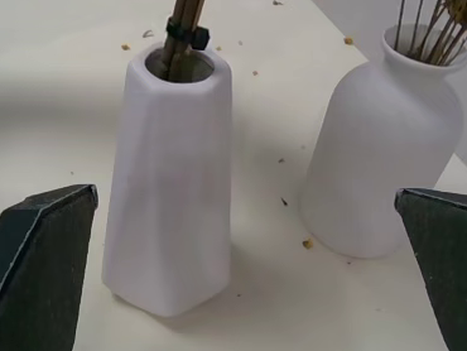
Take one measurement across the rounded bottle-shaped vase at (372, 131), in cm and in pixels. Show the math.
Actual size: about 7.7 cm
Edges: (327, 107), (443, 170)
Size in the image = sqrt((443 - 327)^2 + (170 - 107)^2) = 132 px
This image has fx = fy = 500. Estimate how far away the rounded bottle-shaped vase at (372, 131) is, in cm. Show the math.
Depth = focal length * actual size / size in the image = 500 * 7.7 / 132 = 29.2 cm
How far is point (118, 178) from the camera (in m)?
0.237
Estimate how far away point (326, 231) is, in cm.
32.6
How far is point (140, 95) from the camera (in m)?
0.209
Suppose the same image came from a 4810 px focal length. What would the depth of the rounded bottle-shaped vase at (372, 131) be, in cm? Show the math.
Depth = focal length * actual size / size in the image = 4810 * 7.7 / 132 = 280.6 cm
